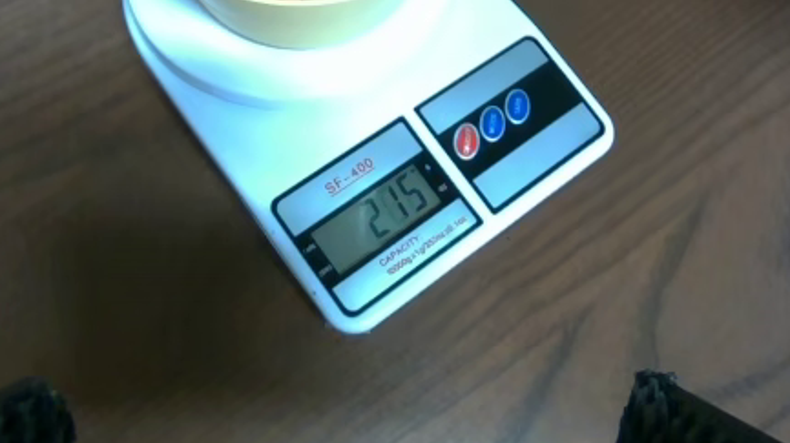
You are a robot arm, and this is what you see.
[request] sideways and vertical correction to aim the gripper at the bowl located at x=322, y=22?
[A] 9 millimeters to the left and 39 millimeters up
[B] 9 millimeters to the left and 39 millimeters down
[reply] [A] 9 millimeters to the left and 39 millimeters up
[request] Is the tool tip left of the scale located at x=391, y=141?
[A] Yes
[B] No
[reply] [A] Yes
[request] What forward advance puts the fingertips level with the bowl?
[A] 463 millimeters
[B] 144 millimeters
[C] 80 millimeters
[D] 258 millimeters
[reply] [B] 144 millimeters
[request] from the fingertips, is the display under 400 millimeters away
[A] No
[B] Yes
[reply] [B] Yes
